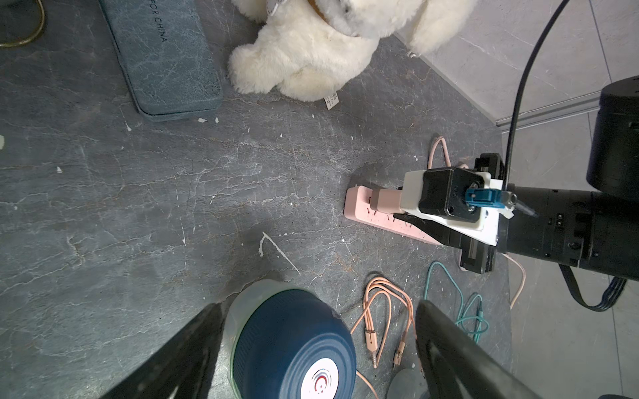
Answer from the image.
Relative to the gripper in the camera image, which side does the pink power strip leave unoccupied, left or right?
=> left
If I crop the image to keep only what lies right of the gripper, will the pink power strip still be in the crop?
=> yes
